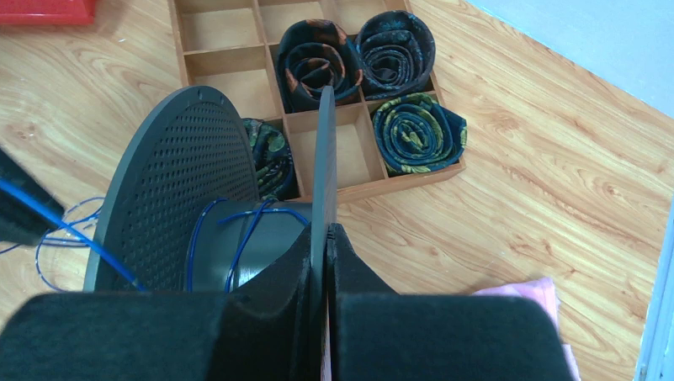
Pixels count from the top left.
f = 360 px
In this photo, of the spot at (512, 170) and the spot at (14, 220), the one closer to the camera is the spot at (14, 220).
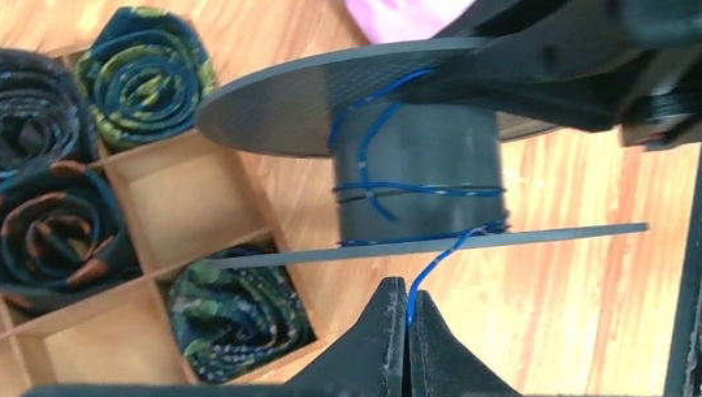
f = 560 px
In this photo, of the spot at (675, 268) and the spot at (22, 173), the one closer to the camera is the spot at (22, 173).
